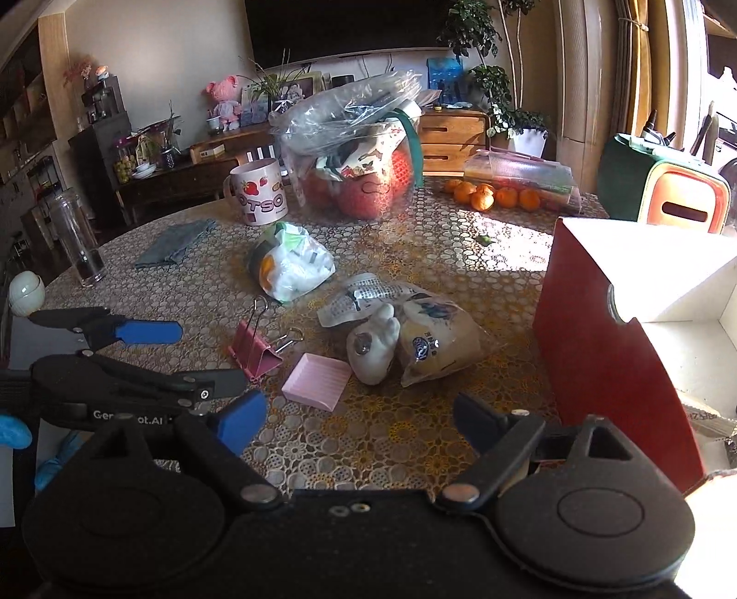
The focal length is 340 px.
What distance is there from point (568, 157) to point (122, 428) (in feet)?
6.136

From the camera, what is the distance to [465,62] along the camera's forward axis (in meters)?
1.401

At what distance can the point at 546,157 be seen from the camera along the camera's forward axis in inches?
59.31

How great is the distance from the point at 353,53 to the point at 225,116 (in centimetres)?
90.4

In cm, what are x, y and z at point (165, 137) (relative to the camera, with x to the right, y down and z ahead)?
(-136.8, -123.2, 187.0)

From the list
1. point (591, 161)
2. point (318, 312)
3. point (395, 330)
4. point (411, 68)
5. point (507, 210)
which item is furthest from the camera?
point (411, 68)

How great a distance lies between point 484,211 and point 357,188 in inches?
7.69

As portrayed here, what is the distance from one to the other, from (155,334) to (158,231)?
48.0cm

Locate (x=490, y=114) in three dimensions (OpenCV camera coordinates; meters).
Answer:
(0.614, -0.958, 1.356)

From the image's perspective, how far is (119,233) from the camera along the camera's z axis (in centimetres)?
210.6

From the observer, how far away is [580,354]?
0.188 m

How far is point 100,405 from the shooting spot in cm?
11.5

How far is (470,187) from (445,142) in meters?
1.209

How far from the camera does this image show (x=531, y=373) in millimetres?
248

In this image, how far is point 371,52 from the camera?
4.792ft

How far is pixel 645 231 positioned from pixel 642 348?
0.159 metres

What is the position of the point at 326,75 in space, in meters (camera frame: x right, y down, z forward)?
(-0.205, -1.382, 1.633)

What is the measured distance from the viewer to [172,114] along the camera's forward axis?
1816 mm

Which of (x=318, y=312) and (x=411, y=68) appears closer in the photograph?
(x=318, y=312)

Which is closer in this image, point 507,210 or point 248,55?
point 507,210

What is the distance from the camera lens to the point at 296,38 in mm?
1434

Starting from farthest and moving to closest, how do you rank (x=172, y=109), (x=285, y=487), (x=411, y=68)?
(x=172, y=109) > (x=411, y=68) > (x=285, y=487)
